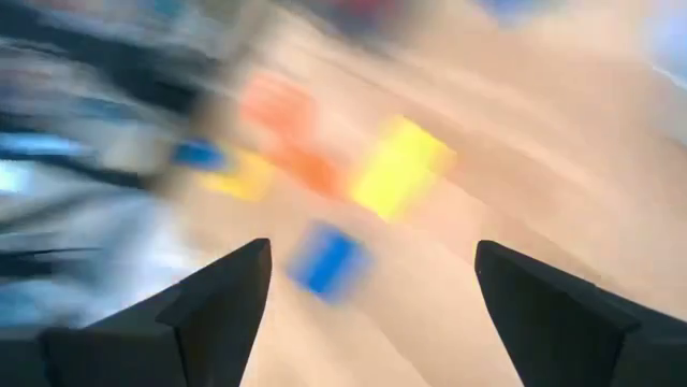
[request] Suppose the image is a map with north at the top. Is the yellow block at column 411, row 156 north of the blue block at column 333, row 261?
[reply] yes
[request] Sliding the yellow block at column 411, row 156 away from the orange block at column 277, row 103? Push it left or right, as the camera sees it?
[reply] right
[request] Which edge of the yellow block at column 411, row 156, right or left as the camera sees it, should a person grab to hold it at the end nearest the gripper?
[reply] left
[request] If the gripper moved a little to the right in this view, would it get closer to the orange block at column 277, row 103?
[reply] no
